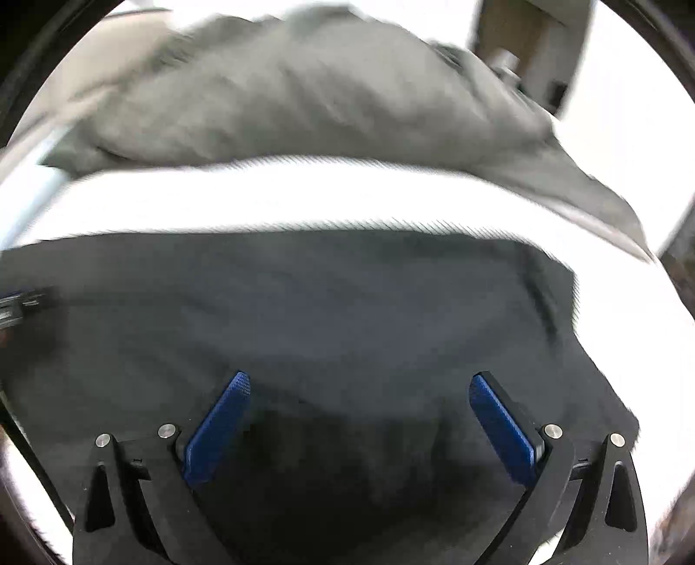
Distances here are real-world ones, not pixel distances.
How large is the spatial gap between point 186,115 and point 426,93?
1.353 feet

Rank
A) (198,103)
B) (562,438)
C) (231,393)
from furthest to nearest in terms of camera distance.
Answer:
1. (198,103)
2. (231,393)
3. (562,438)

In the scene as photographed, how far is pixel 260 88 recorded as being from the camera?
304 millimetres

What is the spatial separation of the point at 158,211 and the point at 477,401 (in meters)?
0.417

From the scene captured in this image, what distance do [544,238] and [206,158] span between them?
0.570m

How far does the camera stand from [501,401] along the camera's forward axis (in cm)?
8.6

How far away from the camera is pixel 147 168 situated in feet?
1.179

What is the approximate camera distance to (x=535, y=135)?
0.438m

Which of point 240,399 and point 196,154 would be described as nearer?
point 240,399

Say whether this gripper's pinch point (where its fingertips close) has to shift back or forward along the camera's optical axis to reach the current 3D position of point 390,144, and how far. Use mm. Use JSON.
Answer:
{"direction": "forward", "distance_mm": 258}

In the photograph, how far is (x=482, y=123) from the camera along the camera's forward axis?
364mm

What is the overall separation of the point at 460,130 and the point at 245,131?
14.14 inches

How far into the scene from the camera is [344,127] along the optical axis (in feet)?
1.202

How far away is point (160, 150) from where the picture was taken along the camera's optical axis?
0.344m

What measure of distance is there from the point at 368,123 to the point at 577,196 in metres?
0.458

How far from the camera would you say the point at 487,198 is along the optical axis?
36.9 cm

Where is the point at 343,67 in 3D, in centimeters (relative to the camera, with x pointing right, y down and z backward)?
(-2.2, -35.9, -30.6)

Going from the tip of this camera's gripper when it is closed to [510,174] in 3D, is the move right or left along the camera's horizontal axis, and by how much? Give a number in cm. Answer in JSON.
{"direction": "right", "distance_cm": 30.4}

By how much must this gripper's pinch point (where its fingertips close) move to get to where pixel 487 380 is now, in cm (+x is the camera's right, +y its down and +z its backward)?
(5.4, 0.0, 2.8)

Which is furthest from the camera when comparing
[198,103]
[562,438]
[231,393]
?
[198,103]

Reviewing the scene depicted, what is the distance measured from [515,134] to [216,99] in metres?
0.565

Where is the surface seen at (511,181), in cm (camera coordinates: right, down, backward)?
(30.5, -22.8, -43.2)

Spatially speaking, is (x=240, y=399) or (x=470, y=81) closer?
(x=240, y=399)

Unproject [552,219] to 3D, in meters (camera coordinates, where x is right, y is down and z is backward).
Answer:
(0.352, -0.138, -0.375)

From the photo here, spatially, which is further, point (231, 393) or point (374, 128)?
point (374, 128)

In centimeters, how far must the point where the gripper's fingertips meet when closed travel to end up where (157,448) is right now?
9.8

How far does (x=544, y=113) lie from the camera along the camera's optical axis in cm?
47.5
